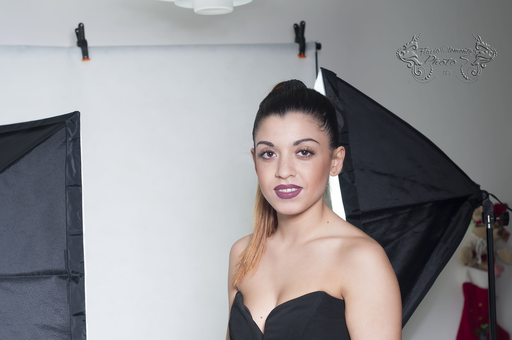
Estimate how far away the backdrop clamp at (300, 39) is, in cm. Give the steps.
Opposite edges: (301, 20), (301, 57)
Actual size ≈ 12.4 cm
Apparent size = 57 - 20 = 37 px
Focal length ≈ 1070 px
Depth = focal length × actual size / apparent size = 1070 × 12.4 / 37 = 358.6 cm
